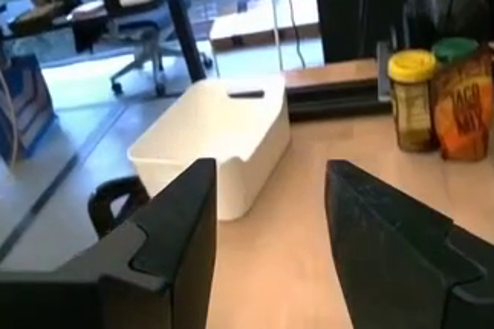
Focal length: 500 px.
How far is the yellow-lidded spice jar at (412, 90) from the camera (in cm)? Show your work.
True span ~ 11.1 cm
Edge pixels: (412, 49), (412, 150)
Span in the image = 150 - 49 = 101 px
Distance from the camera = focal length * true span / span in the image = 500 * 11.1 / 101 = 55.0 cm
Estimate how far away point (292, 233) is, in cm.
49.6
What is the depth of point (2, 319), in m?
0.035
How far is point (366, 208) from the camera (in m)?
0.080
